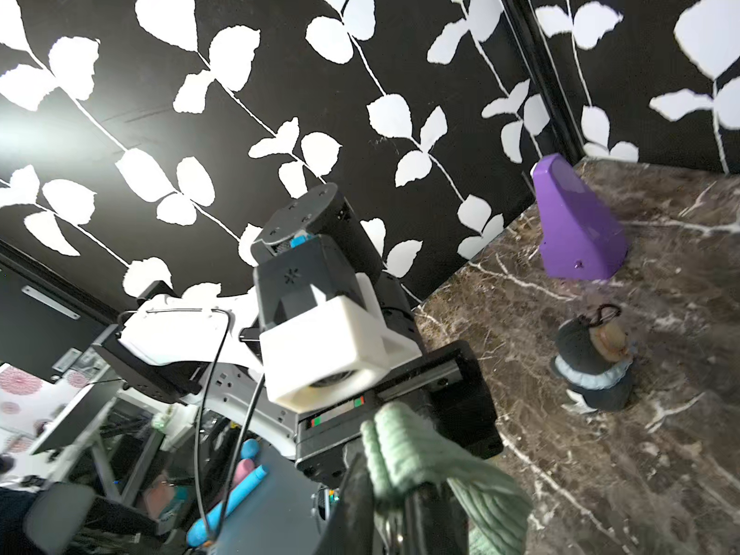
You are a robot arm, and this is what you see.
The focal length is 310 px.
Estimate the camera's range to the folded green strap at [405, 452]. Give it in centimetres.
8.2
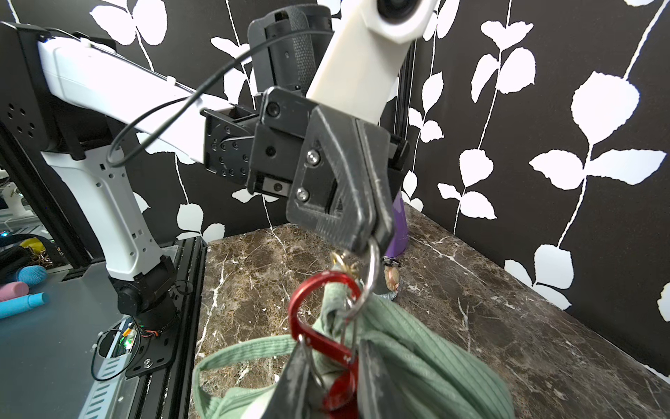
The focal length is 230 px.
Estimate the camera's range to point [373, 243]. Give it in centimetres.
7.8
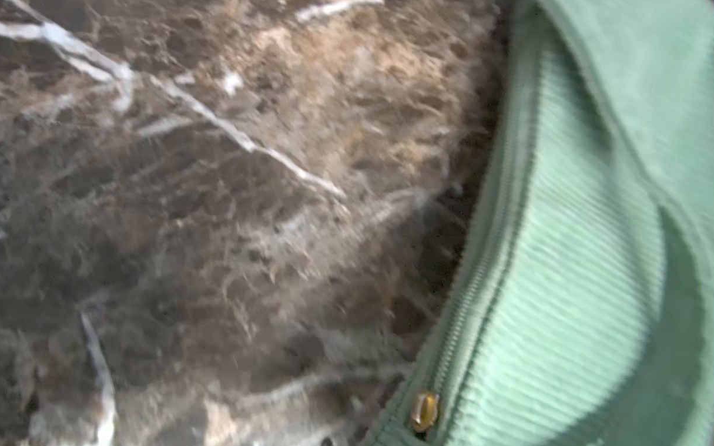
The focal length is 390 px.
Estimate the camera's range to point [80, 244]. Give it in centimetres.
13.3
